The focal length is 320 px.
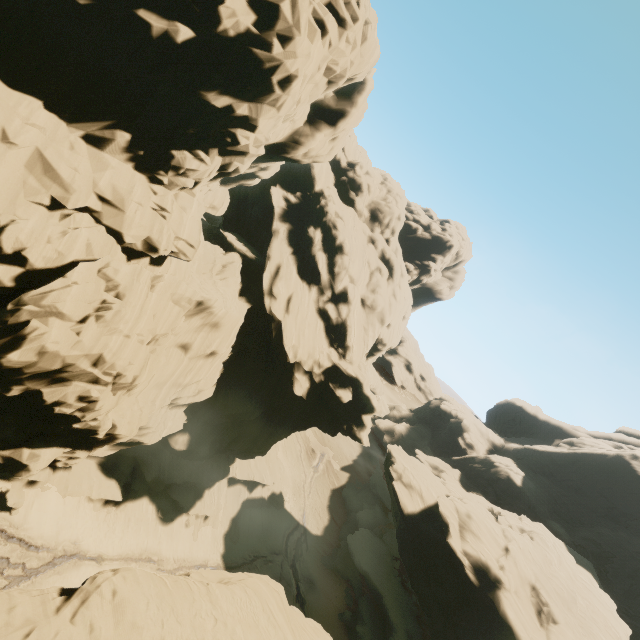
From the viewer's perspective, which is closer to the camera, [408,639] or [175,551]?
[175,551]

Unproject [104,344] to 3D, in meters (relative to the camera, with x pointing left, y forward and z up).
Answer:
(10.63, 15.79, -1.21)

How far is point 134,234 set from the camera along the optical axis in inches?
650

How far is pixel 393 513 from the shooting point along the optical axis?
46969mm

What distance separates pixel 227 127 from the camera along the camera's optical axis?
17672mm

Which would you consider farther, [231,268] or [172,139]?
[231,268]

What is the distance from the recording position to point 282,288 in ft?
108

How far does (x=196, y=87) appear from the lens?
15664 millimetres

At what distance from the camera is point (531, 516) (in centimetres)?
5228

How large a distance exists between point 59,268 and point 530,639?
4585cm

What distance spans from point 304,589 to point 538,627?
24249mm

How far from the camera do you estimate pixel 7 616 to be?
12.8 metres

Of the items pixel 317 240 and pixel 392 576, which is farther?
pixel 392 576

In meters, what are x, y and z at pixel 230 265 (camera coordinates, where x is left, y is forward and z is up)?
(8.59, 30.72, 5.23)

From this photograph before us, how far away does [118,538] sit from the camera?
25.7 meters

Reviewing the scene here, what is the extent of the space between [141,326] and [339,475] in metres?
51.8

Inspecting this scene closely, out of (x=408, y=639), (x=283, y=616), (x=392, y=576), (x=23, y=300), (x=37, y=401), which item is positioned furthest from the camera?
(x=392, y=576)

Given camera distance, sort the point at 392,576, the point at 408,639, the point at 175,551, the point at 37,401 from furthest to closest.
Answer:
the point at 392,576 → the point at 408,639 → the point at 175,551 → the point at 37,401

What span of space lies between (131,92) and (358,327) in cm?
2882

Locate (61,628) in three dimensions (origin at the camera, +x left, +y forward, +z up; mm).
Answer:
(10382, 12852, -12390)

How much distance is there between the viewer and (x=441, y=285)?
69.8 meters

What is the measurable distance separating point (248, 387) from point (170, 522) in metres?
14.1

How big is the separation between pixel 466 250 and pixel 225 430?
197ft
